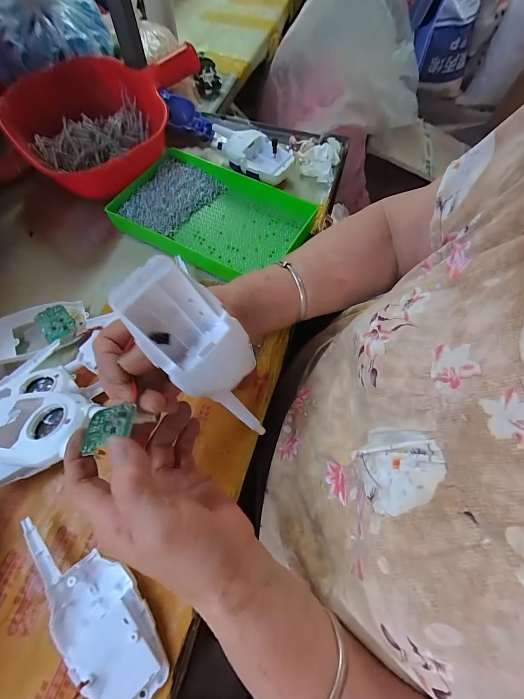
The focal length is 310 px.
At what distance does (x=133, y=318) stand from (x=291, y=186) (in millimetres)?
399

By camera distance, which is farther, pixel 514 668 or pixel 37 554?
pixel 37 554

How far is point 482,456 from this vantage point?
0.503 ft

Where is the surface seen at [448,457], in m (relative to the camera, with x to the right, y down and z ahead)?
(0.100, 0.058, 0.166)

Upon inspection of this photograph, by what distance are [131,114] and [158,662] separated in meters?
0.616

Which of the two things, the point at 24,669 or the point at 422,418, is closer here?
the point at 422,418

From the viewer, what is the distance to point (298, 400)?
0.327m

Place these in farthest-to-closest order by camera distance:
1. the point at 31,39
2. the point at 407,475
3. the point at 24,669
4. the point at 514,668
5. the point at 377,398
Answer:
the point at 31,39 > the point at 24,669 > the point at 377,398 > the point at 407,475 > the point at 514,668

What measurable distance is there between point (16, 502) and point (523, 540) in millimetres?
389

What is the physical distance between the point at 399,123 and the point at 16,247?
116.4 cm

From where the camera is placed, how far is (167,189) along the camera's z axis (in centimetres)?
43.4

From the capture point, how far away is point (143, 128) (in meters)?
0.445

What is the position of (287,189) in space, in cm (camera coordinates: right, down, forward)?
(4.1, -25.5, 49.0)

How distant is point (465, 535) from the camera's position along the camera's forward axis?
0.144m

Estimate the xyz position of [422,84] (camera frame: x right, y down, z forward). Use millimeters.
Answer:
(836, -1380, 1602)

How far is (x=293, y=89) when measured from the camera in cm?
83.0

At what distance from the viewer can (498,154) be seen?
0.202 m

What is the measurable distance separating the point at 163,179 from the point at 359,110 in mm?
734

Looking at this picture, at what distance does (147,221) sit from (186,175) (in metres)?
0.093

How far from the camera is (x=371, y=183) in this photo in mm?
1364

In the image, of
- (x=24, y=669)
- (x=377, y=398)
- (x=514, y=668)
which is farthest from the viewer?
(x=24, y=669)

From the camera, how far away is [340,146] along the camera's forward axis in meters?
0.485

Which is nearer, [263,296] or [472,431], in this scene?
[472,431]
